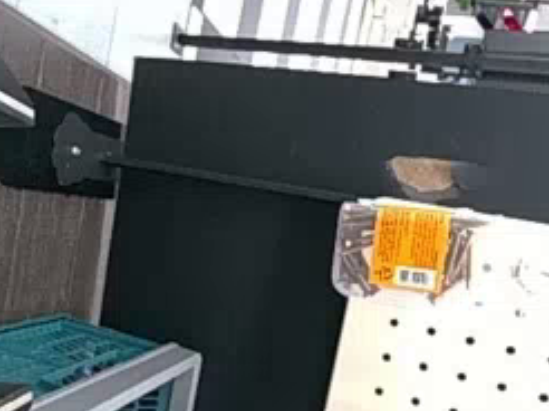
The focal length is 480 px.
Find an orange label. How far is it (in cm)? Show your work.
Pixel: (411, 237)
Edge pixels: (406, 287), (415, 209)
Apparent size = √((415 − 406)² + (287 − 209)²) = 79 px
Real size ≈ 4.8 cm
Depth = focal length × real size ÷ apparent size = 480 × 4.8 ÷ 79 = 29.2 cm
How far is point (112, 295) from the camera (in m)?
0.516
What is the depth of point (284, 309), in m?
0.450
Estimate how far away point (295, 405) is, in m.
0.448
